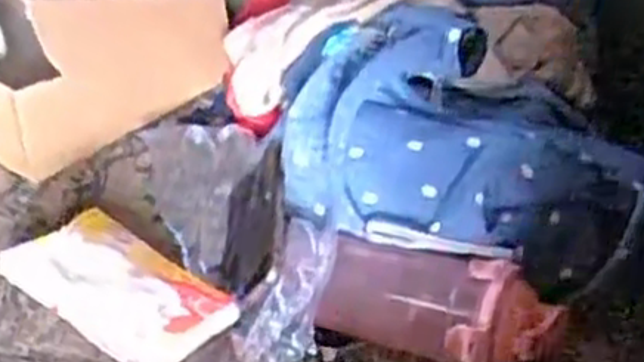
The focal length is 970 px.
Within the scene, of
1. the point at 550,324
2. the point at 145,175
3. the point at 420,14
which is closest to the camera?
the point at 550,324

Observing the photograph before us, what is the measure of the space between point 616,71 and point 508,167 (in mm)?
159

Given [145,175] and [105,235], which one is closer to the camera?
[105,235]

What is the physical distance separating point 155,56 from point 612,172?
41.3 centimetres

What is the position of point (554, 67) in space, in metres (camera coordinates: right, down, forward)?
(0.185, -0.090, 0.811)

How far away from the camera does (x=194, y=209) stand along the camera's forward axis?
84.3cm

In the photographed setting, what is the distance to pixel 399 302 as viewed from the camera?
706 millimetres

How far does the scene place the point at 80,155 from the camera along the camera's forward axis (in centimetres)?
89.6

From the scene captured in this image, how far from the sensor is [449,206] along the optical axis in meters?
0.730

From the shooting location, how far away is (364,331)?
0.718 metres

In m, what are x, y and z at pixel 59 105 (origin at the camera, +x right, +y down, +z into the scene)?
(-0.232, -0.067, 0.846)

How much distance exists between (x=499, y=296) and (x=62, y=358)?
0.323 m

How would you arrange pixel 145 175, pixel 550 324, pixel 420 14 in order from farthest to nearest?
pixel 145 175
pixel 420 14
pixel 550 324

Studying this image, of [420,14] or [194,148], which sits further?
[194,148]

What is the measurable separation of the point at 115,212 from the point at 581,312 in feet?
1.274

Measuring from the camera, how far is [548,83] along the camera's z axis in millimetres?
810

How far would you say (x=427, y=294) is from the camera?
2.303 feet

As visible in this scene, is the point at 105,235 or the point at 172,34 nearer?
the point at 105,235

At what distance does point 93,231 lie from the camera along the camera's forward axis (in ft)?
2.464

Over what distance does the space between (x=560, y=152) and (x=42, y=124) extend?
1.444 feet

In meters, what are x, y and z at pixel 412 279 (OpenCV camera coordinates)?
(0.066, 0.072, 0.709)

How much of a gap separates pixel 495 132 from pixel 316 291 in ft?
0.619

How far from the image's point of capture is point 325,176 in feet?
2.541
